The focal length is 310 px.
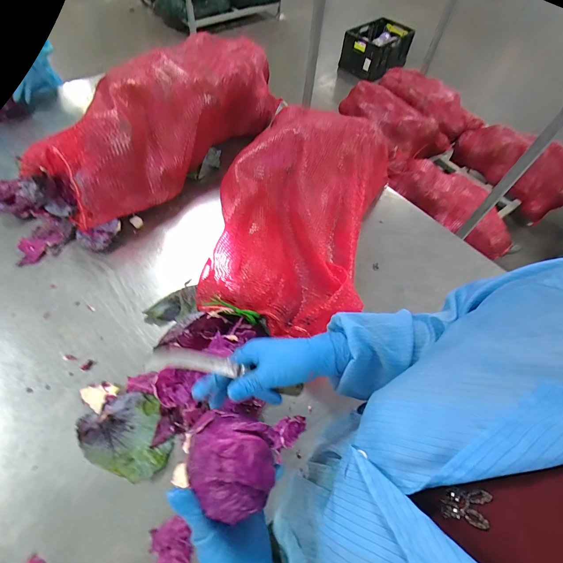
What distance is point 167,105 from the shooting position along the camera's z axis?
32.50 inches

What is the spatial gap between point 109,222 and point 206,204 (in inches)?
10.53

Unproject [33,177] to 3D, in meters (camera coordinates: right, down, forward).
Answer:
(-0.719, -0.302, 0.894)

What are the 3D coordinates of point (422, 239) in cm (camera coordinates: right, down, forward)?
(42.7, -12.8, 93.3)

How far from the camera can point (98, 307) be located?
730mm

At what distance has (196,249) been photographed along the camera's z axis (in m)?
0.824

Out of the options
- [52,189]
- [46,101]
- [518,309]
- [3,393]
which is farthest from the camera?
[46,101]

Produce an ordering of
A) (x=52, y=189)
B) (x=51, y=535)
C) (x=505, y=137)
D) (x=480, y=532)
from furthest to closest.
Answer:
(x=505, y=137), (x=52, y=189), (x=51, y=535), (x=480, y=532)

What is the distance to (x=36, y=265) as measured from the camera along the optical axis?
0.792 meters

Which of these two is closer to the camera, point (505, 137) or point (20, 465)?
point (20, 465)

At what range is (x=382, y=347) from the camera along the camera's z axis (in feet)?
1.270

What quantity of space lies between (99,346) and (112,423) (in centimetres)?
17.6

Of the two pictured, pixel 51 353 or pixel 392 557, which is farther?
pixel 51 353

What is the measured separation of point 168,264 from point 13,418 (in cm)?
44.0

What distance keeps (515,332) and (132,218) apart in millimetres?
911

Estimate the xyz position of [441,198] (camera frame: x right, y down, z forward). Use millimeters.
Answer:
(905, -470, 1742)

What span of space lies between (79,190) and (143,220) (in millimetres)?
169

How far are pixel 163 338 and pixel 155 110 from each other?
0.603 metres

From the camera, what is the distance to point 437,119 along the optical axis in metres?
2.404

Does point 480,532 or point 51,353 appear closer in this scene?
point 480,532

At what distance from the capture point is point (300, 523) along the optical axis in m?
0.379

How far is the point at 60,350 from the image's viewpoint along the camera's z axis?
0.674 meters

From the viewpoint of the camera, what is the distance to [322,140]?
784 mm
